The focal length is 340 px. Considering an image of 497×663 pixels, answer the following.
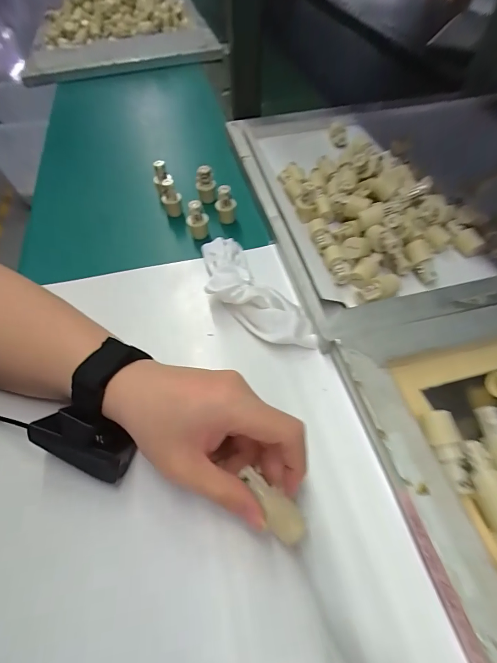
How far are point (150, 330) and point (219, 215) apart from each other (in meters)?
0.17

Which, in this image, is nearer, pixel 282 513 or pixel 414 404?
pixel 282 513

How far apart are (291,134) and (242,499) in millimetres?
538

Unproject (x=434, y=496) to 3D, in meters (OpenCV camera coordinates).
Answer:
(0.117, 0.103, 0.213)

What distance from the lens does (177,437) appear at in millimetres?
209

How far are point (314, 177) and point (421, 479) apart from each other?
1.234 ft

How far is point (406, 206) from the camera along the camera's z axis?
15.01 inches

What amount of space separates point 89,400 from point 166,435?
63 millimetres

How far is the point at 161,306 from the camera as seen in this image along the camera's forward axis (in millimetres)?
355

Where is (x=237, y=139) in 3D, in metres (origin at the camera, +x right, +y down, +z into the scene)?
(-0.017, -0.305, 0.539)

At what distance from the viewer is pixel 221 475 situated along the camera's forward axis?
21.0cm

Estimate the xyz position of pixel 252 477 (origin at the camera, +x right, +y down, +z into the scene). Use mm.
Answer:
(3, 94, 218)

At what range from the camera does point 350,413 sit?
273 mm

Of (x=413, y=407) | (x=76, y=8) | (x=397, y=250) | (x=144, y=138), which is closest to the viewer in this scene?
(x=413, y=407)

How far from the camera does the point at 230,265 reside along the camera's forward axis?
1.121 feet

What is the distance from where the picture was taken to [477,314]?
11.66 inches

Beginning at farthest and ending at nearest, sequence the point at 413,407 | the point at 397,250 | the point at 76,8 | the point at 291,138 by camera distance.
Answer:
the point at 76,8
the point at 291,138
the point at 397,250
the point at 413,407

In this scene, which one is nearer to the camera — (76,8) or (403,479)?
(403,479)

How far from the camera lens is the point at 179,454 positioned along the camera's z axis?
0.691 feet

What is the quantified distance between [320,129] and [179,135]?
0.59m

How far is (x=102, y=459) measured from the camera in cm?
23.1

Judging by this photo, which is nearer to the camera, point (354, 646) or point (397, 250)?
point (354, 646)

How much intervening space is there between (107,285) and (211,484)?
0.821 ft
